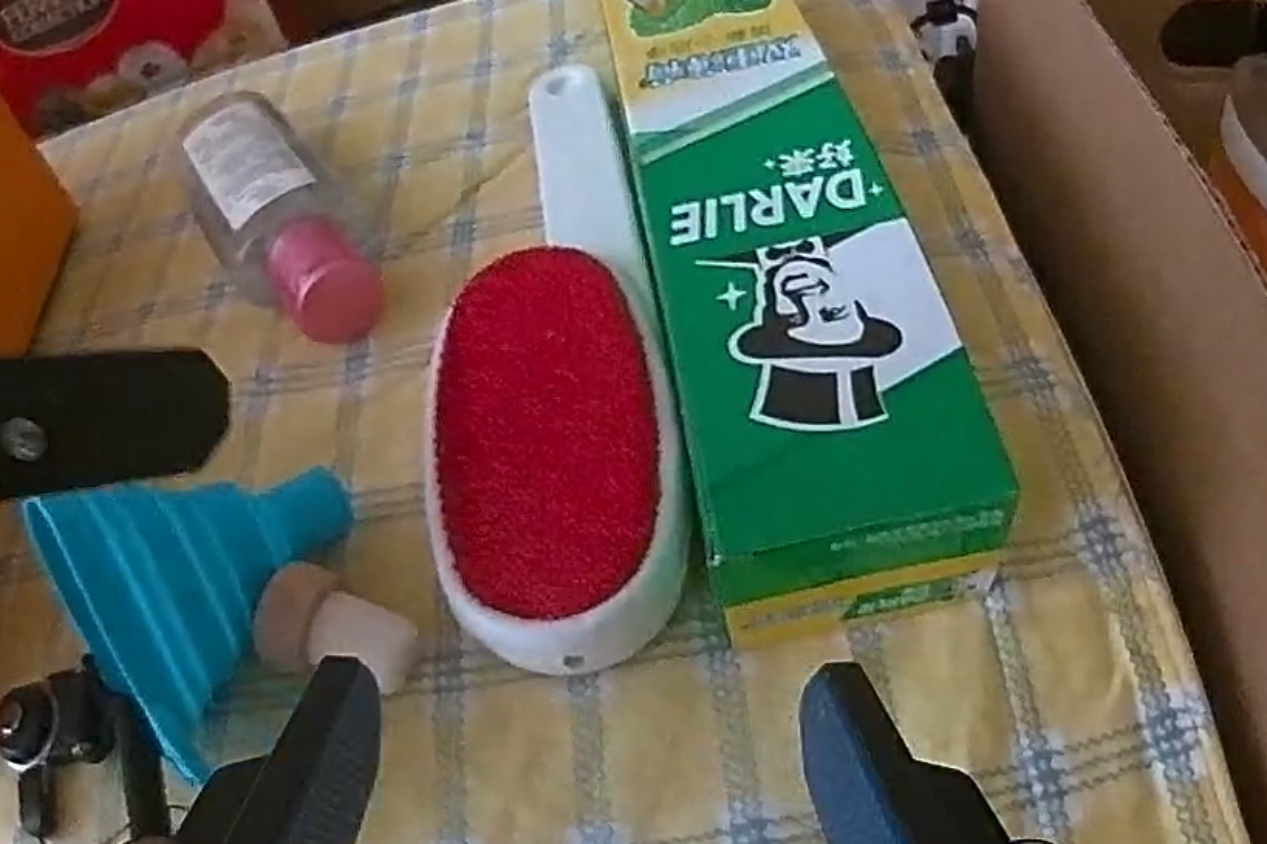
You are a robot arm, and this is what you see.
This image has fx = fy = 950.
The pink cap at pixel <330, 291> and the brown cardboard box at pixel <1060, 54> are 21.2 centimeters apart.
The breadth of the pink cap is about 2.5 centimeters.
The brown cardboard box at pixel <1060, 54> appears at a camera distance of 22.4 centimeters.
